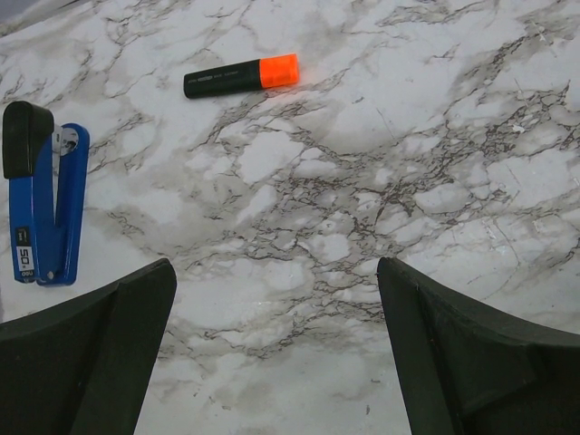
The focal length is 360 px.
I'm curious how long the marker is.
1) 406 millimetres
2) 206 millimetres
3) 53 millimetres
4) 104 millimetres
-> 4) 104 millimetres
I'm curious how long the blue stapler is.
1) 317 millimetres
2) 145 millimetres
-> 2) 145 millimetres
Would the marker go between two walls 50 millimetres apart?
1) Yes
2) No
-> 1) Yes
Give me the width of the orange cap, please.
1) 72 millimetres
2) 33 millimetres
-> 2) 33 millimetres
